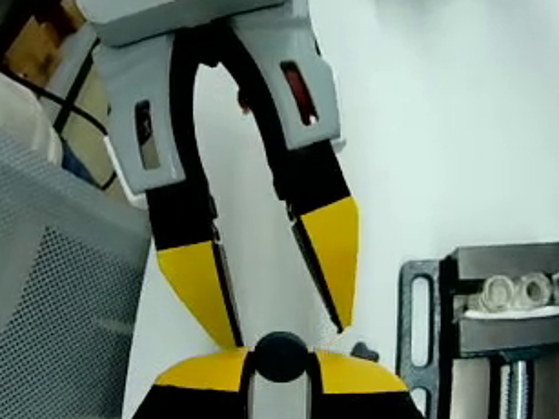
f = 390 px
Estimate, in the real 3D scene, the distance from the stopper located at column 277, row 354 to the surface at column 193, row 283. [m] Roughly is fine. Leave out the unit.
0.04

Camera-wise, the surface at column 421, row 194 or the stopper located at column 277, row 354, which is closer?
stopper located at column 277, row 354

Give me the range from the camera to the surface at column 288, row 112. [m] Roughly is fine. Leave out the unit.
0.14

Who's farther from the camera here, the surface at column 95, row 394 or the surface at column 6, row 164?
surface at column 95, row 394

